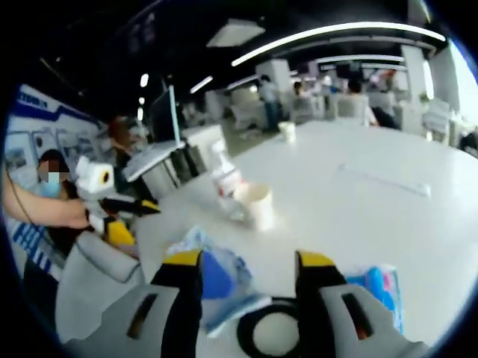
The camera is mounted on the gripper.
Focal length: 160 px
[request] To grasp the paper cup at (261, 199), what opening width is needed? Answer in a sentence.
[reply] The physical width of the paper cup at (261, 199) comes out to 5.5 centimeters.
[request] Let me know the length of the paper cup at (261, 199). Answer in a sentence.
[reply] In real life, the paper cup at (261, 199) is about 9.0 centimeters long.
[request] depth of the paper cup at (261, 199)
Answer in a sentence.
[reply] In this image, the depth of the paper cup at (261, 199) is roughly 26.1 centimeters.
